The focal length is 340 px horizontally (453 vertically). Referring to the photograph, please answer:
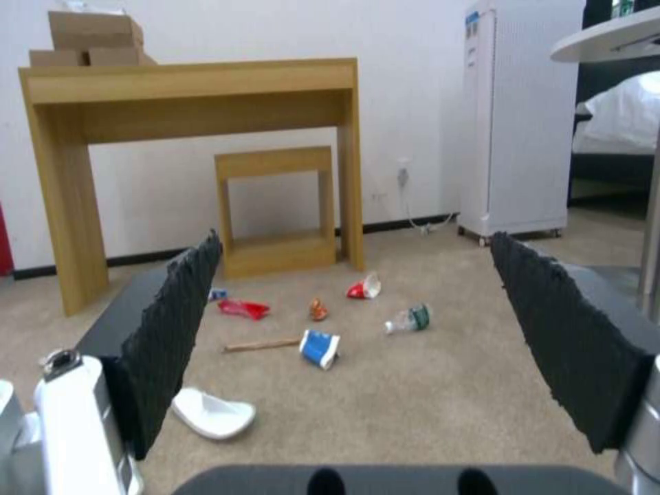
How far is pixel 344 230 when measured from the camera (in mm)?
1874

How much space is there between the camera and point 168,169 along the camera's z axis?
79.54 inches

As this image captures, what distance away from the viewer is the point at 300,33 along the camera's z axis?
81.00 inches

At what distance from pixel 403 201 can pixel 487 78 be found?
0.810 m

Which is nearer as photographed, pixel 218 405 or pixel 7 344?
pixel 218 405

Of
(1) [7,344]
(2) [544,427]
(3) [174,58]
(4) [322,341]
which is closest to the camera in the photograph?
(2) [544,427]

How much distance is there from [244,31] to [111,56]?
2.764 ft

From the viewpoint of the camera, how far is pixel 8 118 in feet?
5.901

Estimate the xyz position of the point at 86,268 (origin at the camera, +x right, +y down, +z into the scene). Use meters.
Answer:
(-1.185, 0.077, 1.576)

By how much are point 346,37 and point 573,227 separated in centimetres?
176.5

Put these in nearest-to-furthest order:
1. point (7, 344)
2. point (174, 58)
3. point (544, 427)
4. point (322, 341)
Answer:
point (544, 427)
point (322, 341)
point (7, 344)
point (174, 58)

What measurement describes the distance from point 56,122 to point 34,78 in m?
0.160

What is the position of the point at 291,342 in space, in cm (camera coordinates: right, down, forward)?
(-14.0, 24.6, 113.2)

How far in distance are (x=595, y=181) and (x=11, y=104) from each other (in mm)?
4020

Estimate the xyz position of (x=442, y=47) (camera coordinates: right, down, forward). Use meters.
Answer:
(0.757, -1.030, 2.257)

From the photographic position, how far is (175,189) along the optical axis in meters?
2.044

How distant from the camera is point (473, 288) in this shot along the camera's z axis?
1440 millimetres

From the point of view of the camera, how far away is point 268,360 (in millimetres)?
1061

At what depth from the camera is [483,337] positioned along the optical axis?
3.632ft

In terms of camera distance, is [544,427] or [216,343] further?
[216,343]

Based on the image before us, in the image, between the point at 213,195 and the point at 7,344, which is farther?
the point at 213,195

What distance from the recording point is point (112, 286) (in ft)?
5.704

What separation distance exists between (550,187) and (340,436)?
1.770m
